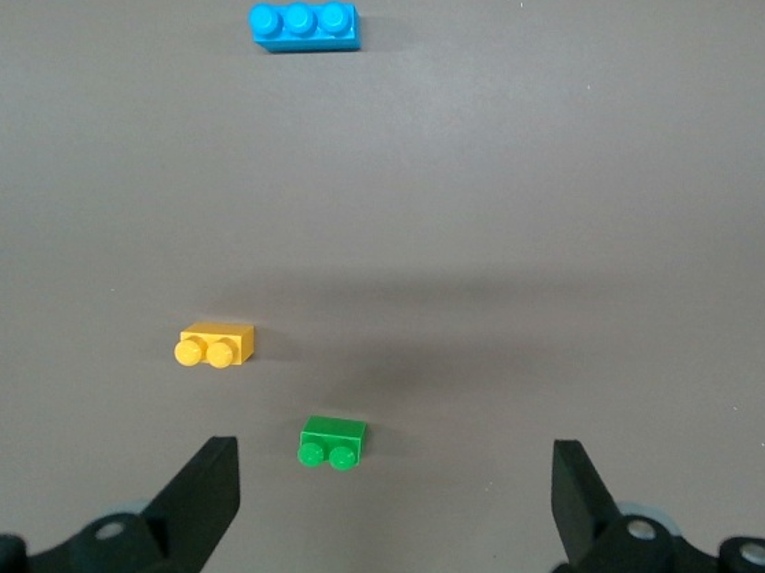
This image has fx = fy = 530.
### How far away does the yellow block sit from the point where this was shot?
523mm

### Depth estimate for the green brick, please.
543mm

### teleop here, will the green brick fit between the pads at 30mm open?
Nope

